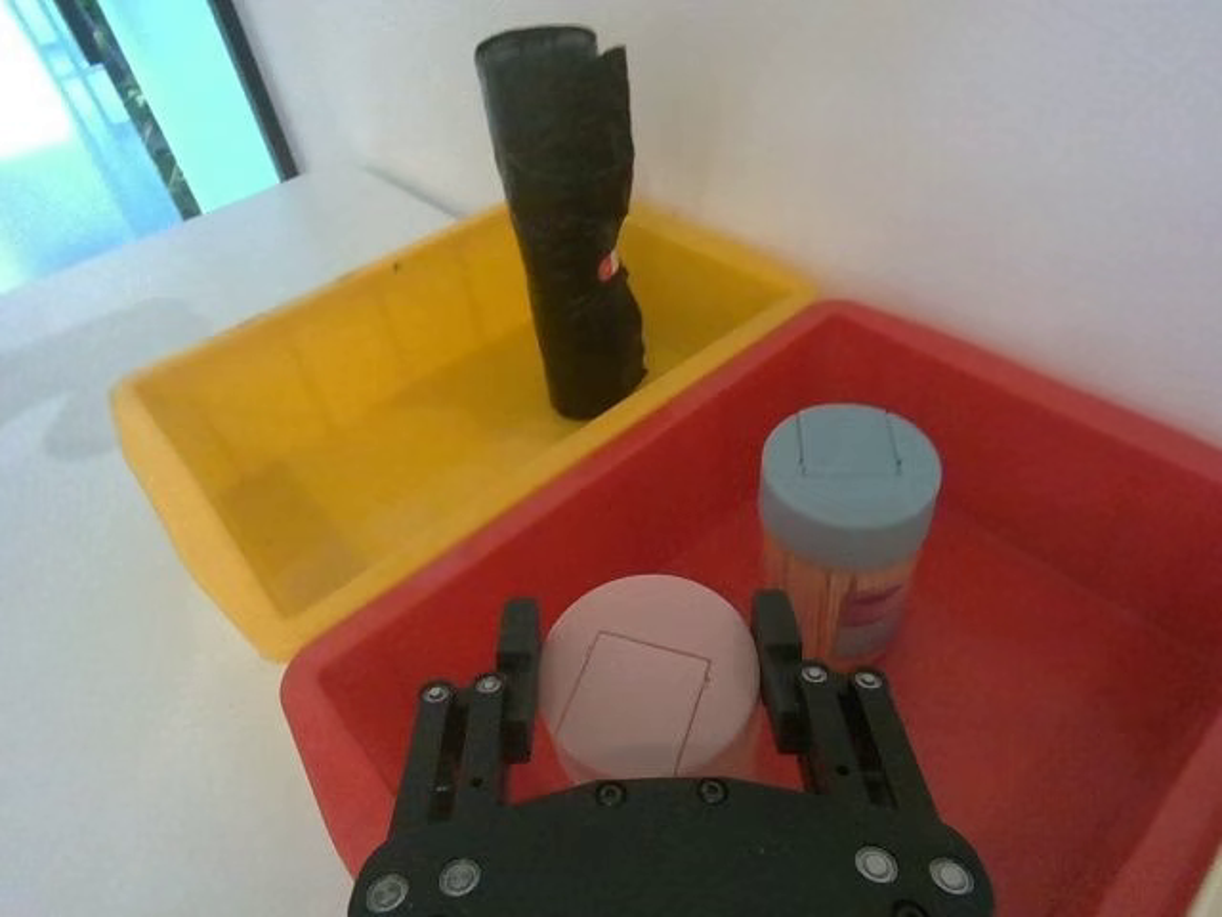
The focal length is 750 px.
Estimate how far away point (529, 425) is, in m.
0.364
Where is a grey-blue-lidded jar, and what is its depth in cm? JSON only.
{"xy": [850, 476], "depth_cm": 20.7}
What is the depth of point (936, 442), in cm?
28.0
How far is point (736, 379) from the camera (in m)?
0.265
